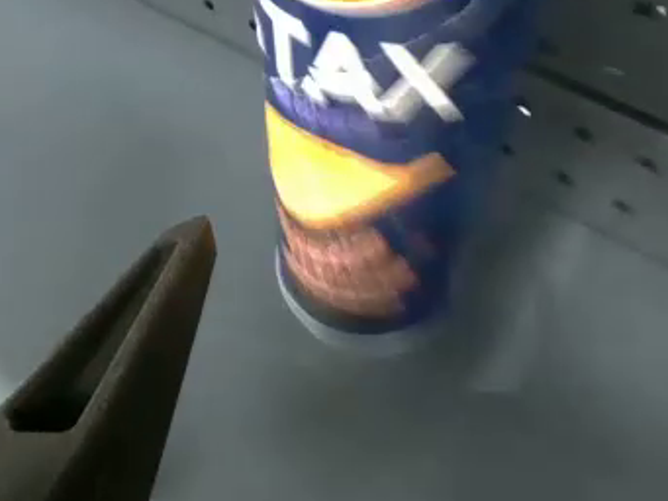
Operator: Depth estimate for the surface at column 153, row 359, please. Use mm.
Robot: Its depth is about 96 millimeters.
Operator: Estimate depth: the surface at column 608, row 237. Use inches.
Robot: 9.9 inches from the camera.
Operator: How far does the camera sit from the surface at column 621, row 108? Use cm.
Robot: It's roughly 21.0 centimeters from the lens.
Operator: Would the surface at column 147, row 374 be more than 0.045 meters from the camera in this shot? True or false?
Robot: True
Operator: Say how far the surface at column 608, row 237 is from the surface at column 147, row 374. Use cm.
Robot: About 21.1 centimeters.
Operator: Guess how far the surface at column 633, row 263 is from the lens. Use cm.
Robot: Roughly 25.2 centimeters from the viewpoint.
